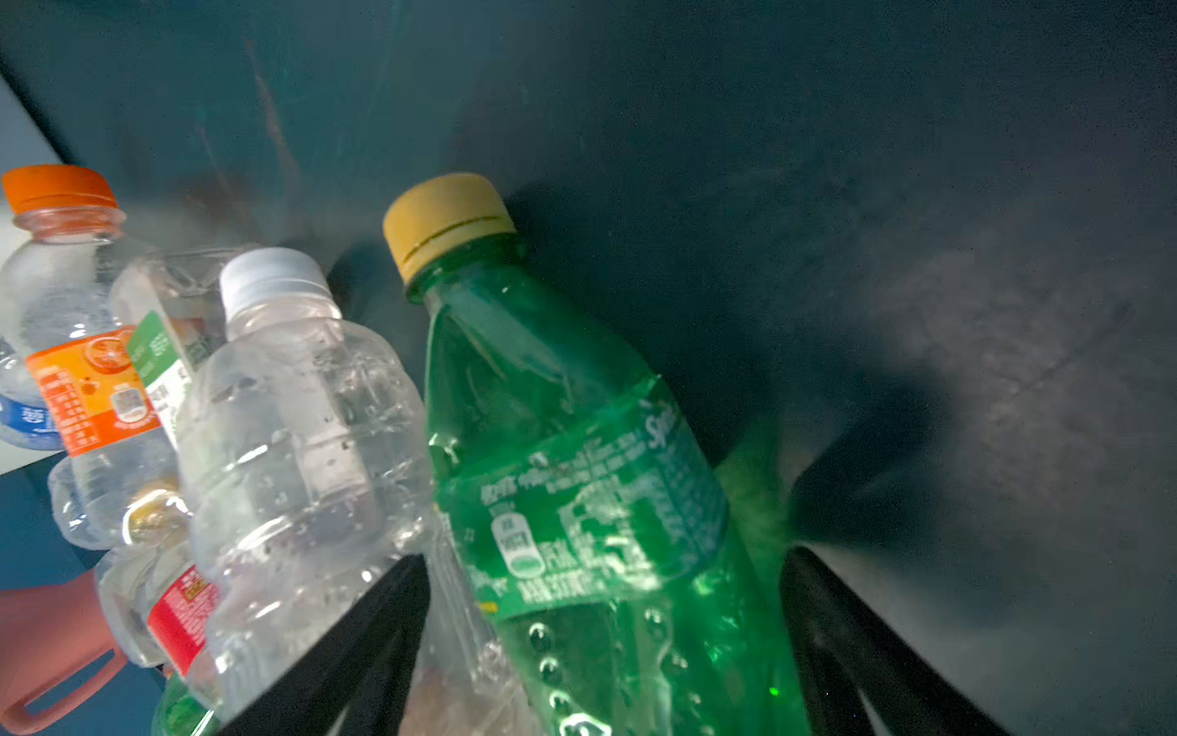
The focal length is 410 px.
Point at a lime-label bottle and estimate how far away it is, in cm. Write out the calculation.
Pixel: (582, 499)
Opposite edges: (452, 527), (685, 421)
Size in pixels = √((685 − 452)² + (527 − 421)²) = 256 px
Actual size ≈ 5.1 cm
Depth = focal length × actual size ÷ size in pixels = 410 × 5.1 ÷ 256 = 8.2 cm
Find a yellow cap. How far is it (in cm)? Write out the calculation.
Pixel: (451, 210)
Opposite edges: (389, 246), (497, 193)
Size in pixels = √((497 − 389)² + (246 − 193)²) = 120 px
Actual size ≈ 2.6 cm
Depth = focal length × actual size ÷ size in pixels = 410 × 2.6 ÷ 120 = 8.9 cm
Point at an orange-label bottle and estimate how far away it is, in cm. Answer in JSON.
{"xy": [120, 407], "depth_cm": 16.5}
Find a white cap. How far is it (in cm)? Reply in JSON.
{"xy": [267, 274], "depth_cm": 12.6}
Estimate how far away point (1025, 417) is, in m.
0.07
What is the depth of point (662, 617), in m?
0.07
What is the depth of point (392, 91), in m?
0.12
